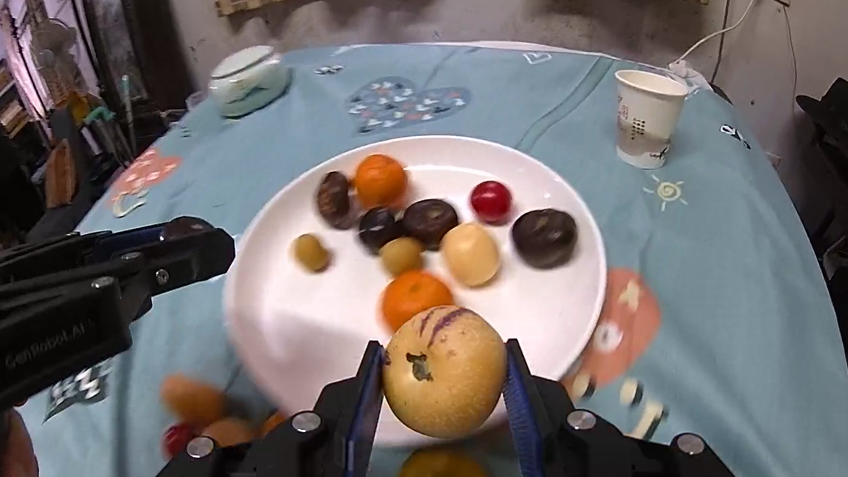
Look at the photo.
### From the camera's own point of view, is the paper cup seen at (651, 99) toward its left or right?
right

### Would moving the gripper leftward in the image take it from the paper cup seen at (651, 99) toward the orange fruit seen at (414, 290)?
yes

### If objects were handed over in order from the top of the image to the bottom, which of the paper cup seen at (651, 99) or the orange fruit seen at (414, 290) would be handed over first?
the paper cup

